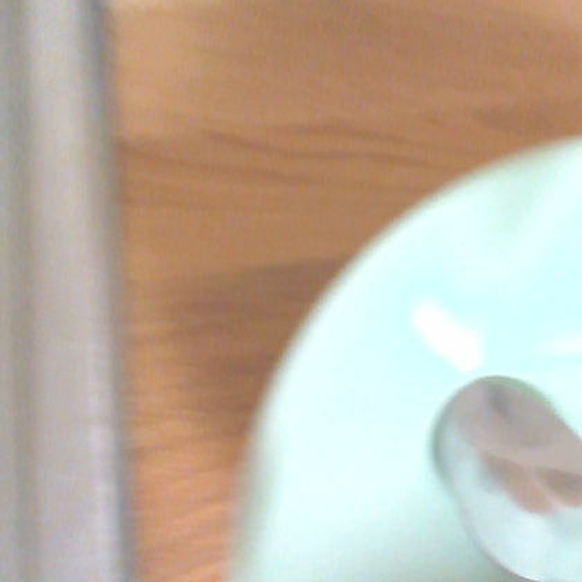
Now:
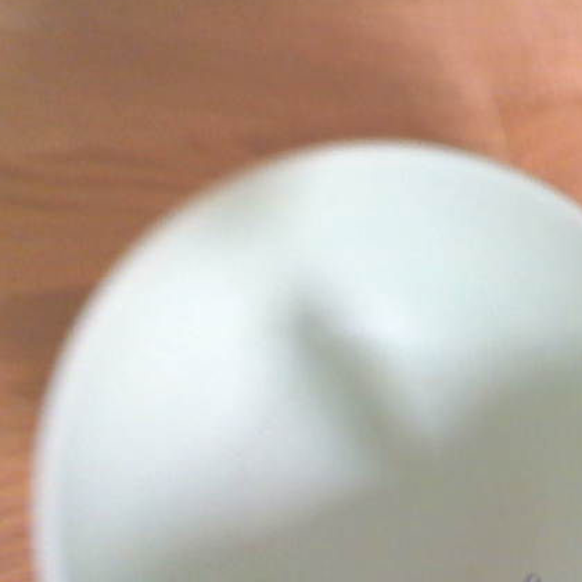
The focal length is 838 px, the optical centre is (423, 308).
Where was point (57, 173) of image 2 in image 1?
[294, 146]
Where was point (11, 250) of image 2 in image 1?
[248, 224]
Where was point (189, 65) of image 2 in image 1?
[426, 36]
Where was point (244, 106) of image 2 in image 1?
[483, 78]
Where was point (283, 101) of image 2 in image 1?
[523, 74]
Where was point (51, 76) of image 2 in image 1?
[290, 46]
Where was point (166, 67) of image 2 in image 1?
[404, 37]
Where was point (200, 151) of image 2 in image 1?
[437, 126]
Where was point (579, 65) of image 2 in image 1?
out of view
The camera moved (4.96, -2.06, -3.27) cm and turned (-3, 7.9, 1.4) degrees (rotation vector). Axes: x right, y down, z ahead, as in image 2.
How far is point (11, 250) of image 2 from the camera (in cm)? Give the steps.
In image 1: (248, 224)
Lens distortion: too large to triangulate
Depth by eye ≈ 30.8 cm
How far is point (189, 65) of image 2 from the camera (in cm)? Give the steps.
In image 1: (426, 36)
Lens distortion: small
With the camera's turn undone = (426, 36) rotated by (3, -7.9, -1.4) degrees = (301, -15)
Parallax in x = 301 − 189 = 112 px
Pixels from centre = 301 − 423 = -122 px
Depth = (focal length × move right − pixels from centre × move ahead) / parallax = (838 × 4.96 − (-122) × (-3.27)) / 112 = (4156.48 − 398.94) / 112 = 3757.54 / 112 = 33.5 cm
